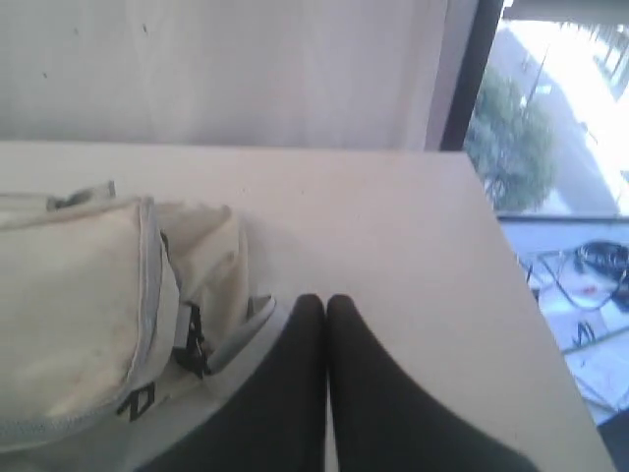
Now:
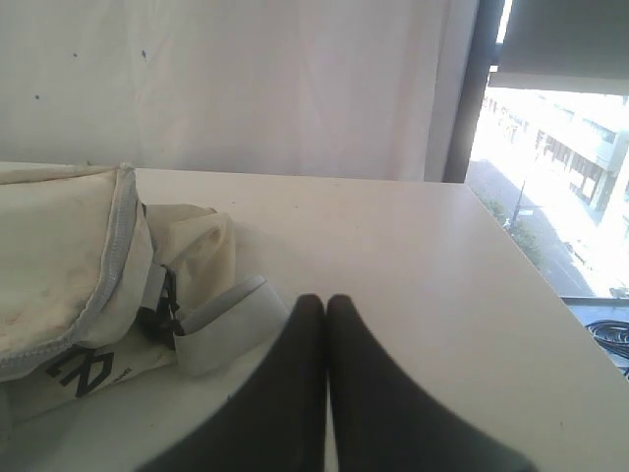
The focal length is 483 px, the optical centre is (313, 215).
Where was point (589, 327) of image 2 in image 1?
[581, 249]
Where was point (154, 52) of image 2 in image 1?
[155, 30]
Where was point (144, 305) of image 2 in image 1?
[176, 344]
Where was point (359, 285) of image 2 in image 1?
[359, 289]
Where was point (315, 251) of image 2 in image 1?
[321, 249]
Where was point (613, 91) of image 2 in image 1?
out of view
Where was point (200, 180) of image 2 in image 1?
[210, 160]
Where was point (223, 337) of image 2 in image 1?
[244, 367]
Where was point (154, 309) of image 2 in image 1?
[184, 345]
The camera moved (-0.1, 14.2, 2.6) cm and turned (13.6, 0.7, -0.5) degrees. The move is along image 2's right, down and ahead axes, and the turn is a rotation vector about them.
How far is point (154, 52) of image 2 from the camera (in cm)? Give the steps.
Same point in image 1: (155, 30)
Lens distortion: small
Corrected for the turn = (155, 30) rotated by (-13.6, -0.7, 0.5) degrees = (159, 151)
Parallax in y = 151 − 52 = 99 px
Pixels from centre = 151 − 215 = -64 px
Depth = (focal length × move down − pixels from centre × move ahead) ÷ parallax = (483 × 14.2 − (-64) × 2.6) ÷ 99 = (6858.6 − (-166.4)) ÷ 99 = 7025 ÷ 99 = 71.0 cm
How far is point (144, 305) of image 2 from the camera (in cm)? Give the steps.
Same point in image 1: (176, 344)
Lens distortion: small
Corrected for the turn = (176, 344) rotated by (-13.6, -0.7, 0.5) degrees = (154, 477)
Parallax in y = 477 − 305 = 172 px
Pixels from centre = 477 − 215 = 262 px
Depth = (focal length × move down − pixels from centre × move ahead) ÷ parallax = (483 × 14.2 − 262 × 2.6) ÷ 172 = (6858.6 − 681.2) ÷ 172 = 6177.4 ÷ 172 = 35.9 cm
